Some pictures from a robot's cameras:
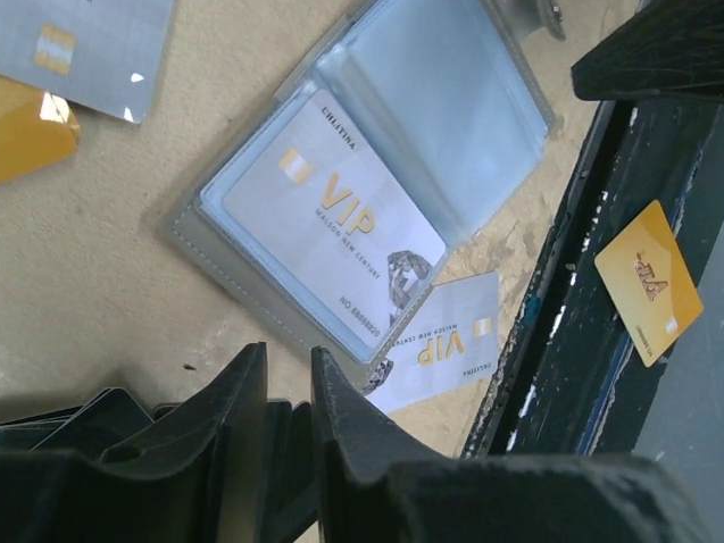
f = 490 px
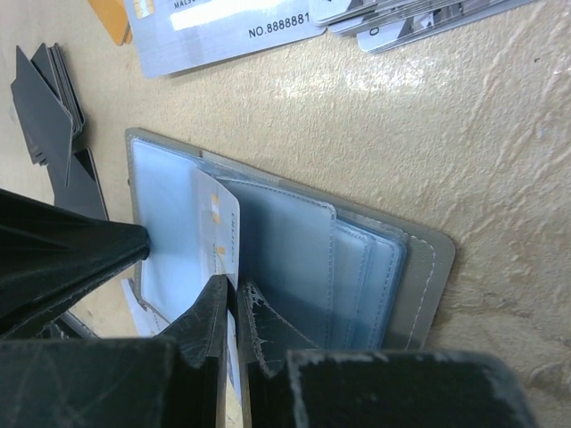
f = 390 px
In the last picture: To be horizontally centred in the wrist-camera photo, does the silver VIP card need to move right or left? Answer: Right.
